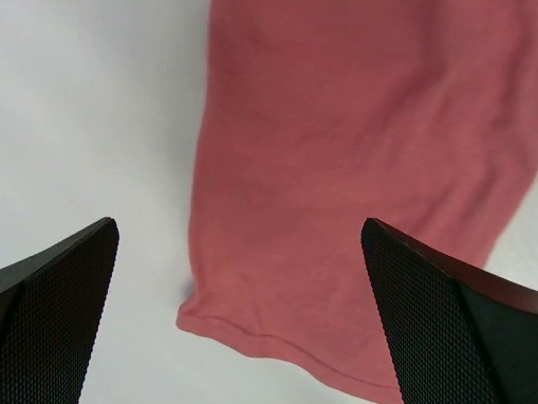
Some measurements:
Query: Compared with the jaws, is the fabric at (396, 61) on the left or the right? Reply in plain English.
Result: To line up with the fabric, the gripper must shift right.
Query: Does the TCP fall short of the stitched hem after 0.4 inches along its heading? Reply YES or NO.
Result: YES.
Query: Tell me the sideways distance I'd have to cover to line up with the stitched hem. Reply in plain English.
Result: To be in line with the stitched hem, the fingertips should slide 0.3 inches right.
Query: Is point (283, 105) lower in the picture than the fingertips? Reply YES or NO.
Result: NO.
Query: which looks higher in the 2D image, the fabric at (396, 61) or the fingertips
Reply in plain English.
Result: The fabric at (396, 61) is higher in the 2D image.
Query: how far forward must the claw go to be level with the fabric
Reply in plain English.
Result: Looking down the gripper's axis, the fingertips are behind the fabric by 3.6 inches.
